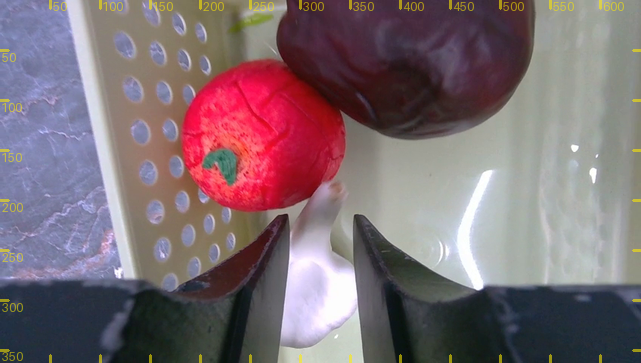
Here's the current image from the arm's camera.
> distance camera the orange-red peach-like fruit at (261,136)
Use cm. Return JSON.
{"estimate_cm": 11.1}
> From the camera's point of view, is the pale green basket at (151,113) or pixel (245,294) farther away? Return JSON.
{"estimate": "pale green basket at (151,113)"}
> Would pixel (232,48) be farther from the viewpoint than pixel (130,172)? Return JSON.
{"estimate": true}
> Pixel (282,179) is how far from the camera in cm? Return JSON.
{"estimate_cm": 11.6}
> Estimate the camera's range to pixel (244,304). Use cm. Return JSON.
{"estimate_cm": 6.2}
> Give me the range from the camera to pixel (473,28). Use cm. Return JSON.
{"estimate_cm": 9.1}
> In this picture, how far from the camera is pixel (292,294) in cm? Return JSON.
{"estimate_cm": 16.2}
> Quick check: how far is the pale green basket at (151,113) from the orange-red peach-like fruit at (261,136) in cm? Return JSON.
{"estimate_cm": 4.6}
